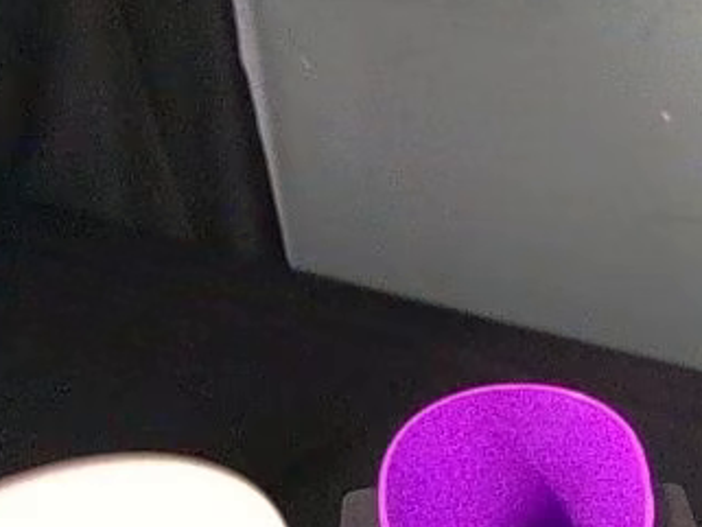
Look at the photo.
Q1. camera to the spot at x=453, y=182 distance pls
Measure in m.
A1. 0.846 metres

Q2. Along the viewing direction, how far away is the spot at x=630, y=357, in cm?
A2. 42.8 centimetres

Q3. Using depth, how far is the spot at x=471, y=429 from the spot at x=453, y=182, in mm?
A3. 690 millimetres

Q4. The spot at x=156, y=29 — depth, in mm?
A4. 892 millimetres

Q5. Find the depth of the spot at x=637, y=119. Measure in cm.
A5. 68.9 centimetres

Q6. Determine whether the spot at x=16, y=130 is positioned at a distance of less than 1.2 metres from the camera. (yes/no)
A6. Yes

